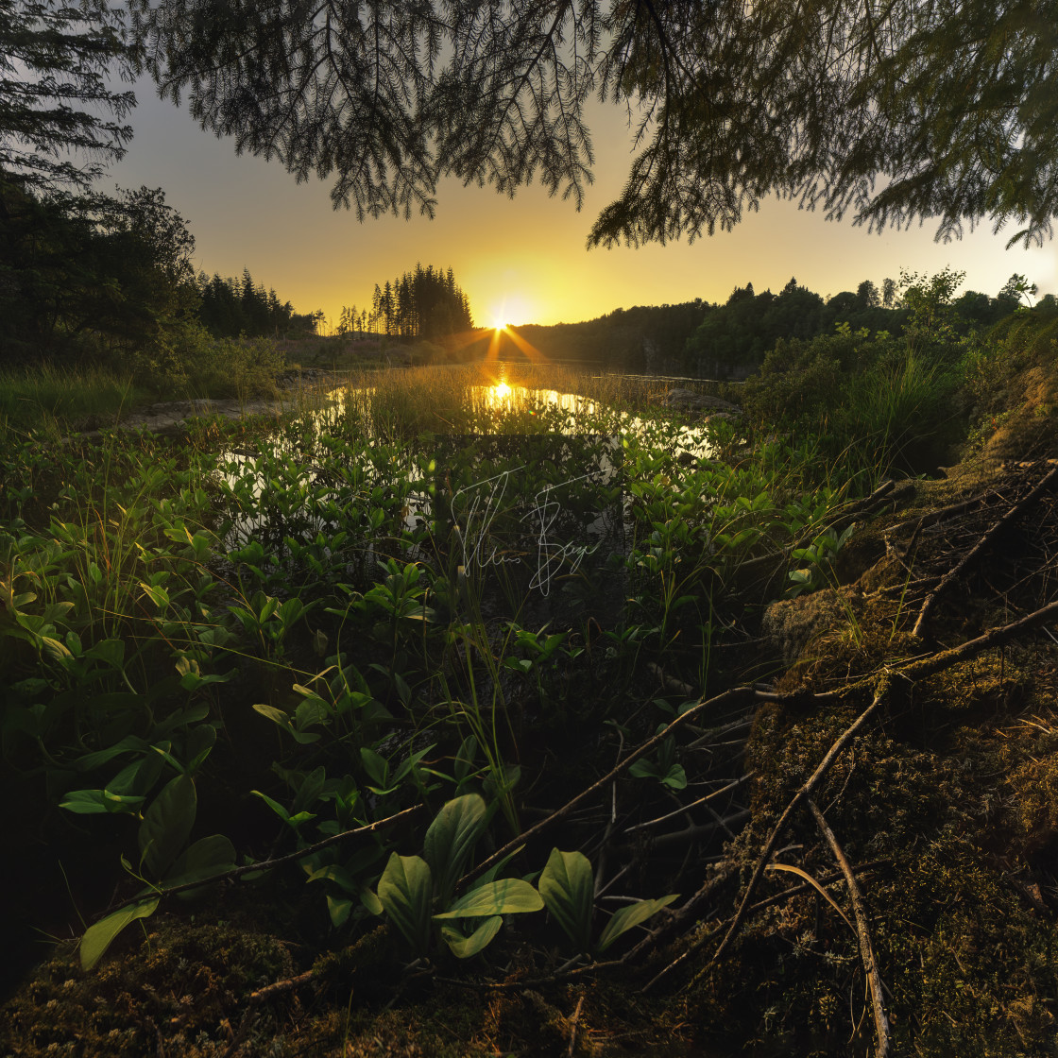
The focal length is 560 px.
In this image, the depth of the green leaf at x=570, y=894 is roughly 58.9 cm.
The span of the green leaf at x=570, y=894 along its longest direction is 11.1 cm.
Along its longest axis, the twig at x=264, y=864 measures 35.6 cm.
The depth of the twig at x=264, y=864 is 59.7 cm.
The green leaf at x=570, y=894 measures 5.4 cm across.
